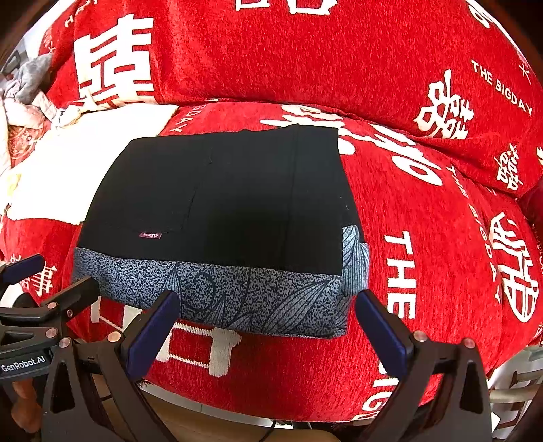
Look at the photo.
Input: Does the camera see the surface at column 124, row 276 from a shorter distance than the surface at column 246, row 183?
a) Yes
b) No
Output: a
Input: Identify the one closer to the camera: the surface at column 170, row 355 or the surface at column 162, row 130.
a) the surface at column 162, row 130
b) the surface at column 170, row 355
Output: b
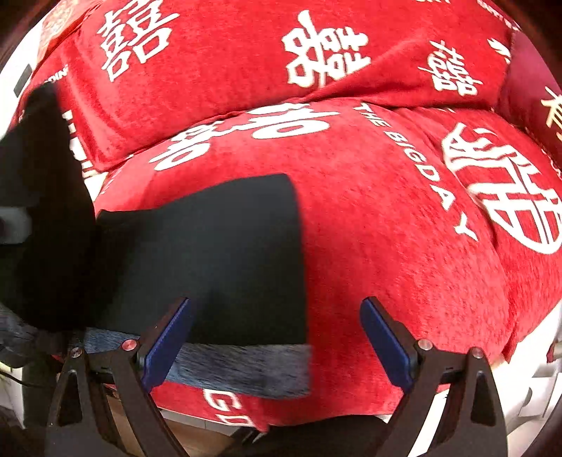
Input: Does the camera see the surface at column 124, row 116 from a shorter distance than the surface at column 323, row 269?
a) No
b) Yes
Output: a
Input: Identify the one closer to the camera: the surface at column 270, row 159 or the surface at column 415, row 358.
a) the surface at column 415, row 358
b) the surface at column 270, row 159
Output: a
